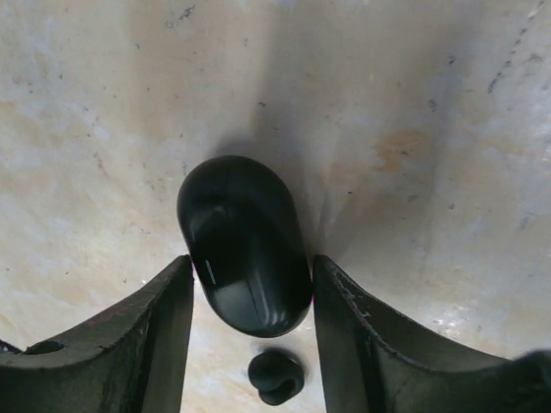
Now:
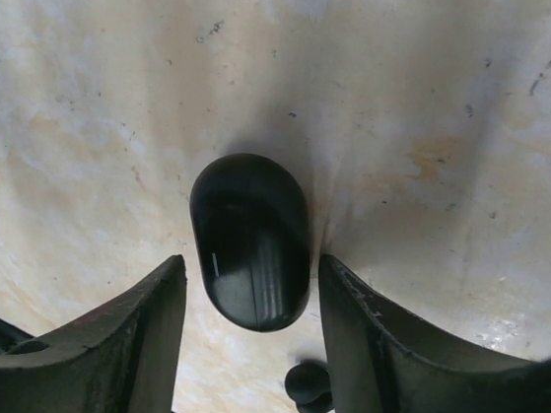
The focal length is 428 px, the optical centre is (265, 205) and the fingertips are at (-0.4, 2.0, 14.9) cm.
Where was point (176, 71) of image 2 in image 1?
[144, 56]
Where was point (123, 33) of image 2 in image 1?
[88, 13]
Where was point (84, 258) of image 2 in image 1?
[40, 248]
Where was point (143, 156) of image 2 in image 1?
[106, 142]
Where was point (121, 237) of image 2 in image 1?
[81, 225]
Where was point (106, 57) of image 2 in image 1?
[69, 38]
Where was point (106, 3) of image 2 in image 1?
out of view
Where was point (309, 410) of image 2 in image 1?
[272, 397]
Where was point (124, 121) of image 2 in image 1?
[87, 106]
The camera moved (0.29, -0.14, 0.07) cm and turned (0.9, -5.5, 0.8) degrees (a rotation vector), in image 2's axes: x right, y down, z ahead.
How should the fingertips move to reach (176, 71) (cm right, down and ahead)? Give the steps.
Match in image 1: (144, 56)
Lens distortion: small
Without the rotation = (144, 56) rotated by (-0.9, 5.5, -0.8) degrees = (186, 68)
Disparity in x = 186 - 176 = 10 px
Pixels from centre = 186 - 265 = -79 px
Depth = (focal length · move right - pixels from centre · move ahead) / disparity = (428 · 0.29 - (-79) · 0.07) / 10 = (124.12 - (-5.53)) / 10 = 129.65 / 10 = 13.0 cm
Right of the camera = (x - centre x) · depth / focal length = (176 - 265) · 13.0 / 428 = -2.7 cm
Down from the camera = (y - centre y) · depth / focal length = (71 - 205) · 13.0 / 428 = -4.1 cm
Offset = (right, down, depth) - fingertips = (-2.7, -4.1, 13.0) - (-0.4, 2.0, 14.9) = (-2.3, -6.1, -1.9) cm
Between the fingers? no
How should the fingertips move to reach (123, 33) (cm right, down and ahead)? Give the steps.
Match in image 1: (88, 13)
Lens distortion: small
Without the rotation = (88, 13) rotated by (-0.9, 5.5, -0.8) degrees = (133, 29)
Disparity in x = 133 - 123 = 10 px
Pixels from centre = 133 - 265 = -132 px
Depth = (focal length · move right - pixels from centre · move ahead) / disparity = (428 · 0.29 - (-132) · 0.07) / 10 = (124.12 - (-9.24)) / 10 = 133.36 / 10 = 13.3 cm
Right of the camera = (x - centre x) · depth / focal length = (123 - 265) · 13.3 / 428 = -4.4 cm
Down from the camera = (y - centre y) · depth / focal length = (33 - 205) · 13.3 / 428 = -5.3 cm
Offset = (right, down, depth) - fingertips = (-4.4, -5.3, 13.3) - (-0.4, 2.0, 14.9) = (-4.0, -7.3, -1.6) cm
Between the fingers? no
